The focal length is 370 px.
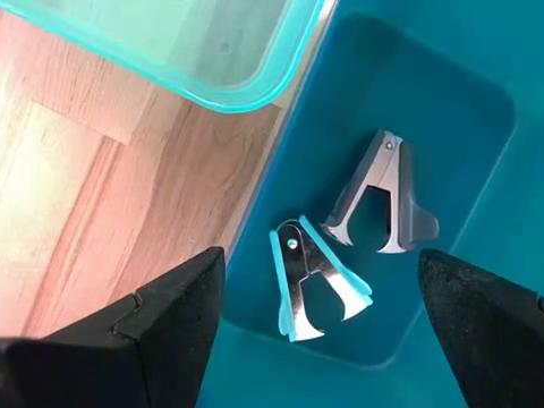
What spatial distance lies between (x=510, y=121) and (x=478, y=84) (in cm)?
2.7

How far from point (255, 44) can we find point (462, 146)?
0.115m

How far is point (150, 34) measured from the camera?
0.161 metres

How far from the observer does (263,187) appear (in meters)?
0.180

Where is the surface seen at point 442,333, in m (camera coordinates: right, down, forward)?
(0.043, 0.033, 0.091)

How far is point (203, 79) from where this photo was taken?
0.167 meters

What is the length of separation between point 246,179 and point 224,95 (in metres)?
0.040

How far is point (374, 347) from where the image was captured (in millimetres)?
207

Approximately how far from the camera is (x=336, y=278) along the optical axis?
0.562 feet

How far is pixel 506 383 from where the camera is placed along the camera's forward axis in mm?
68

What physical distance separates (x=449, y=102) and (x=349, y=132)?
5.3cm

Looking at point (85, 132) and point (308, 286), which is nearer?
point (85, 132)

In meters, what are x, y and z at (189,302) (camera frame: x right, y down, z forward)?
(-0.017, 0.021, 0.079)

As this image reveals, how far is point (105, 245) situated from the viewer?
180 millimetres

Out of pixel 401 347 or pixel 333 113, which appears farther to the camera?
pixel 401 347

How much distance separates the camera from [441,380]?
172 mm

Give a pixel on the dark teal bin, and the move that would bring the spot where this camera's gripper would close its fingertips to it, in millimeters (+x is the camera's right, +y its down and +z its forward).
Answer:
(457, 102), offset (78, -71, 71)

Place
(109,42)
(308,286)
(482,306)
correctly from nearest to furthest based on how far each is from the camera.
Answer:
(482,306) < (109,42) < (308,286)

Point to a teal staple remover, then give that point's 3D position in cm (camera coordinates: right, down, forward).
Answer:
(294, 263), at (1.1, 2.8, 17.3)
